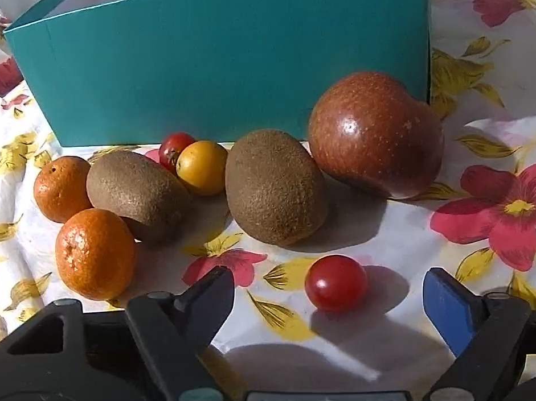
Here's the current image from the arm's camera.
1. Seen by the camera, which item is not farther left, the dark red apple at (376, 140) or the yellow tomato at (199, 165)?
the dark red apple
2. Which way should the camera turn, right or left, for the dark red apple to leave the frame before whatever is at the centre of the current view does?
left
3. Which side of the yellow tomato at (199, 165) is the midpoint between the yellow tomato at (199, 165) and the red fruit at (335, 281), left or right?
right
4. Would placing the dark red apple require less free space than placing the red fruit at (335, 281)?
no
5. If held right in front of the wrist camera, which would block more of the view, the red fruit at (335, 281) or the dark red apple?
the dark red apple
